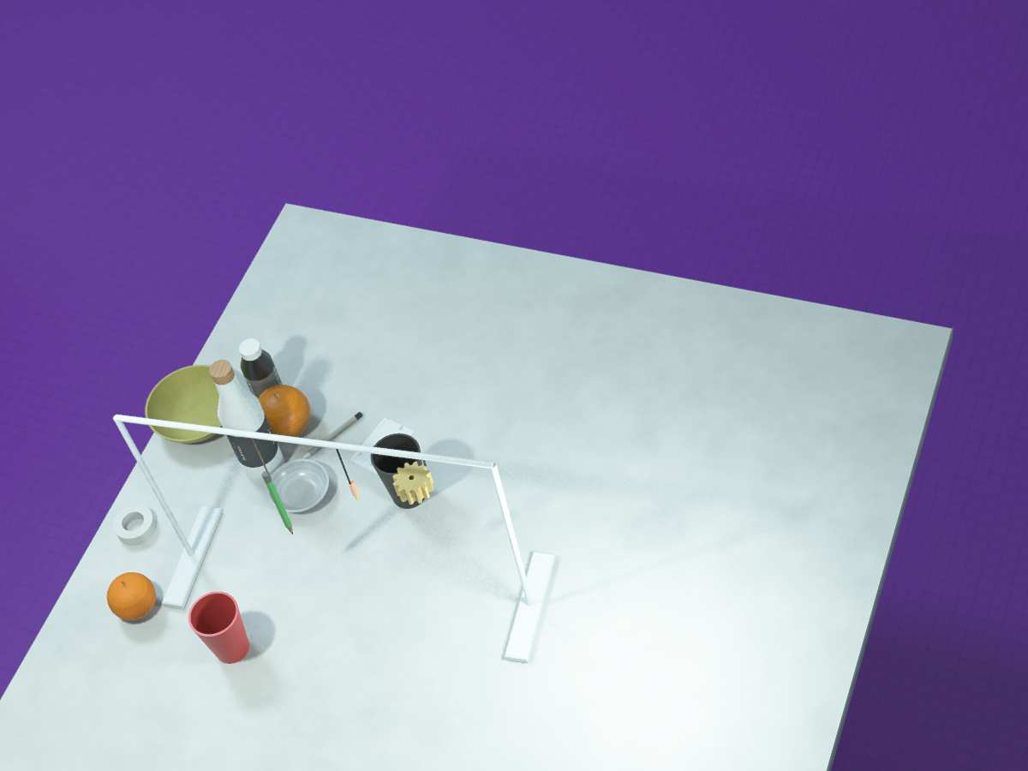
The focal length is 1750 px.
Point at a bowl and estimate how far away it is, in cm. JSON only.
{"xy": [300, 484], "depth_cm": 248.2}
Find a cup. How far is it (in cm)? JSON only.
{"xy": [219, 626], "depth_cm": 233.3}
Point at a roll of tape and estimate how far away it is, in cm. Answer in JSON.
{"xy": [137, 534], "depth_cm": 245.2}
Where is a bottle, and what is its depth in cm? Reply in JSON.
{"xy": [244, 417], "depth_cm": 238.4}
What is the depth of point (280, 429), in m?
2.490
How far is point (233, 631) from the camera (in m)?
2.265
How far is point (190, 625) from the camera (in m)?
2.261
